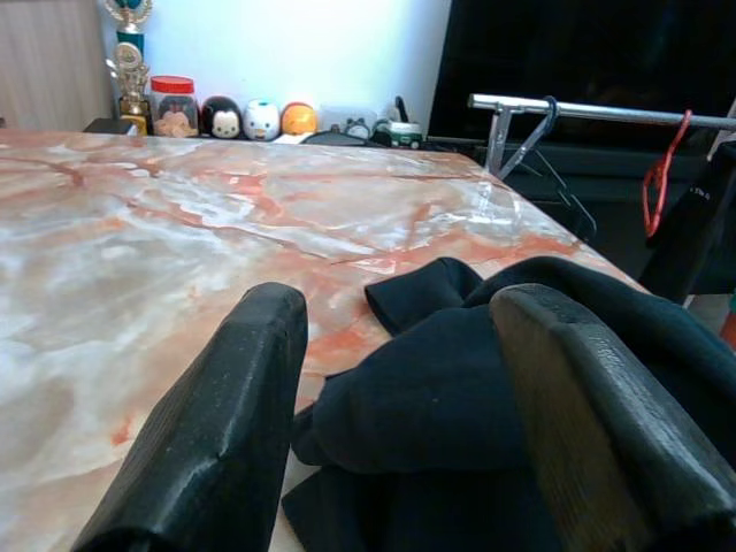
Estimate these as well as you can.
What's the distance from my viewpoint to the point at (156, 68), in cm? It's 115.1 cm away.
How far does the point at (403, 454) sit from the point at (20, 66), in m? Straight line: 0.870 m.
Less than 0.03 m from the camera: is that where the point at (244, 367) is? No.
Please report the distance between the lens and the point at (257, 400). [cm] 6.3 cm or so.
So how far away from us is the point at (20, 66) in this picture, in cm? I'd say 71.8 cm.
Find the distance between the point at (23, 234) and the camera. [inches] Maybe 15.6 in.
